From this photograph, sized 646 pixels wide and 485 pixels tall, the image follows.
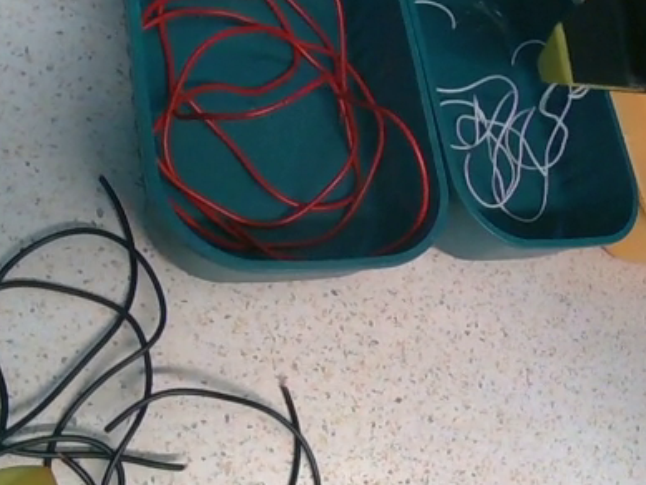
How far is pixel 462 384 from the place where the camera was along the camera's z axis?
400 millimetres

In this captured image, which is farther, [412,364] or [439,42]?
[439,42]

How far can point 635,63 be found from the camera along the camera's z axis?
33.1cm

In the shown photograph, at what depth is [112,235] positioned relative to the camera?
13.17 inches

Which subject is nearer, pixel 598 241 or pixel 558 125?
pixel 598 241

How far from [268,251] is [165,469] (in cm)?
12.3

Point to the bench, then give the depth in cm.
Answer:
[507,419], 40.5 cm

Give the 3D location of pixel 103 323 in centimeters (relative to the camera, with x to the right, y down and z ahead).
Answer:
(-10.7, 4.0, 32.6)

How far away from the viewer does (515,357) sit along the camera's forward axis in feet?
1.395

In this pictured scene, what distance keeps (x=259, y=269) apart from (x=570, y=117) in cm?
30.2

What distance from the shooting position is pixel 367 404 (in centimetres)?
36.9

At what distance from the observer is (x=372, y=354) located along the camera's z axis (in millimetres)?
381

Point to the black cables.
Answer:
[108,455]

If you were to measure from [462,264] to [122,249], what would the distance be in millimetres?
218

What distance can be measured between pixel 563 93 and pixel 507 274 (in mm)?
152

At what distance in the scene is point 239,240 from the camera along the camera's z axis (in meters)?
0.366

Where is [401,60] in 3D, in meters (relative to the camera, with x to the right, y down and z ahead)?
(0.048, -0.109, 0.391)

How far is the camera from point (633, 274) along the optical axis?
1.653 ft

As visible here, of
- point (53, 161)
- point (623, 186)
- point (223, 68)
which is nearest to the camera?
point (53, 161)
